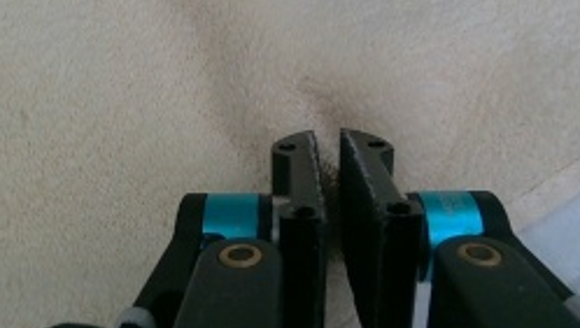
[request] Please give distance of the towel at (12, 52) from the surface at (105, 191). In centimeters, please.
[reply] Roughly 6.0 centimeters in a straight line.
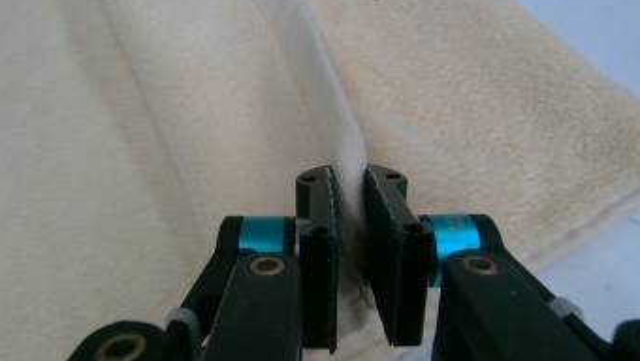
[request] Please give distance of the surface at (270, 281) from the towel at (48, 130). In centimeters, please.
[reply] Roughly 17.5 centimeters in a straight line.
